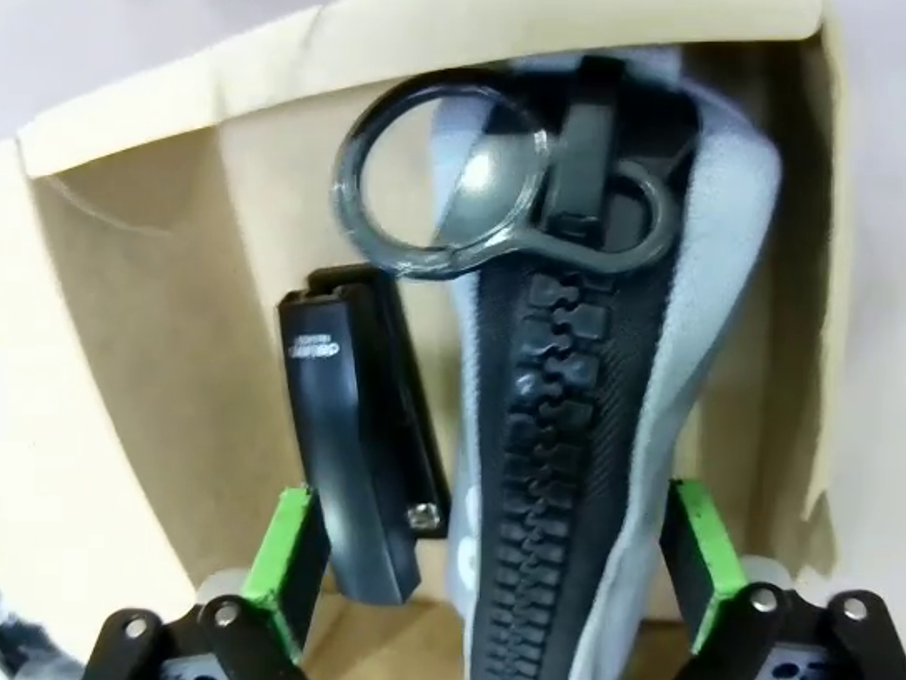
### How long is the black stapler at x=353, y=434 physically in millimeters? Roughly is fine.
121 mm

### From the camera's point of view, which is nearer: the grey zip pouch at x=562, y=434 or the cardboard box at x=127, y=354?
the grey zip pouch

